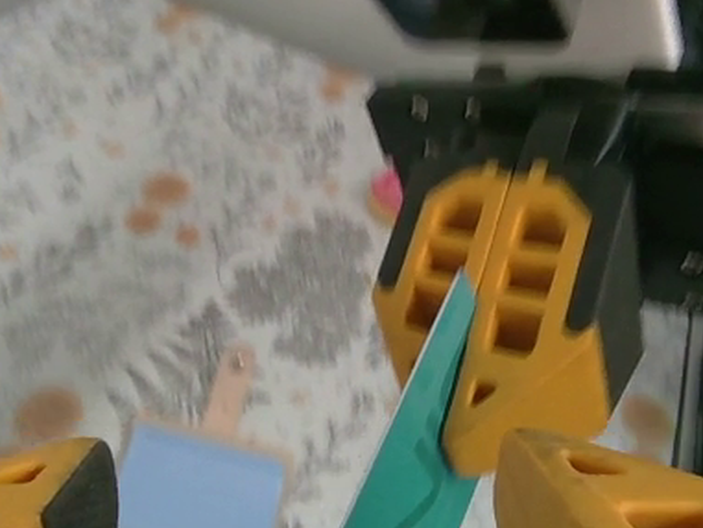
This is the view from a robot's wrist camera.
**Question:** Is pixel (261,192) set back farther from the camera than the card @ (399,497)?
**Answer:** yes

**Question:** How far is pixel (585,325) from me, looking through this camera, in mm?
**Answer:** around 153mm

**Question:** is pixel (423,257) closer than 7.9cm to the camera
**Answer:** no

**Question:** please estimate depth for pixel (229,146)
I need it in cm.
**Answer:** around 64.6cm

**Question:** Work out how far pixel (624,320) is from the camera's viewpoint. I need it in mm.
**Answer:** around 170mm

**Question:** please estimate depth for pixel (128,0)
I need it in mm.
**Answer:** around 773mm

